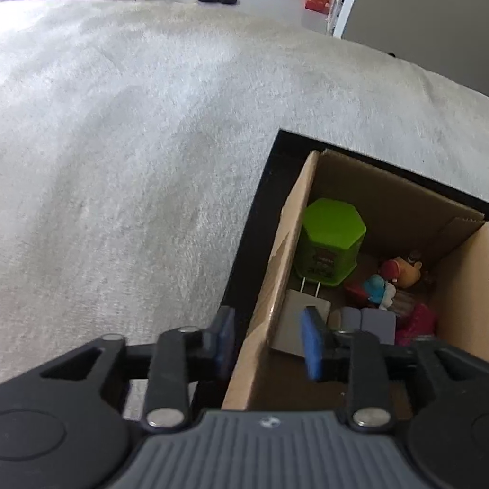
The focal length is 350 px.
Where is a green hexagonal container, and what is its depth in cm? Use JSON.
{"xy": [333, 234], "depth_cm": 25.0}
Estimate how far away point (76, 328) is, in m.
0.236
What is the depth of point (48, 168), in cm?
31.0
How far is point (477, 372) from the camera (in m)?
0.075
